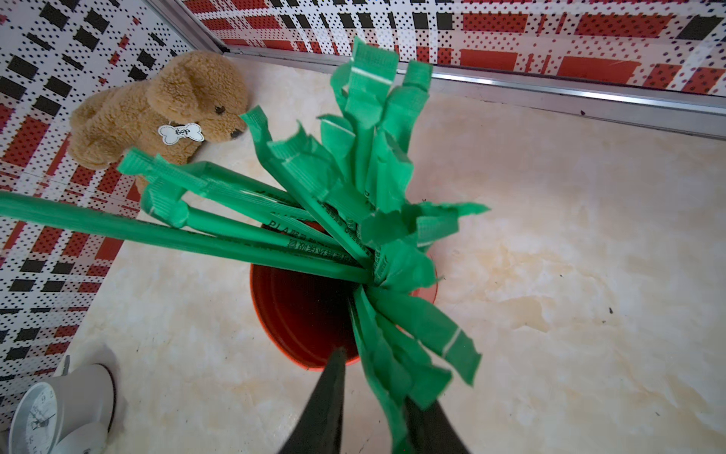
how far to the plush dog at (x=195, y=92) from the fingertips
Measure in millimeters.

~394mm

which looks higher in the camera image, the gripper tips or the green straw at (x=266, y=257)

the green straw at (x=266, y=257)

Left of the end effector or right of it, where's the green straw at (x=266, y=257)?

left

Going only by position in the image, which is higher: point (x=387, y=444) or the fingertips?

the fingertips

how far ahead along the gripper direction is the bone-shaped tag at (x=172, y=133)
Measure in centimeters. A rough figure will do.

~32cm

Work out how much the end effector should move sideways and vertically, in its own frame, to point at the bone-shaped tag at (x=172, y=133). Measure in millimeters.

left: 282mm, up: 33mm

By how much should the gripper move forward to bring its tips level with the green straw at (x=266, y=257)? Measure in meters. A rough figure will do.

~0.07m

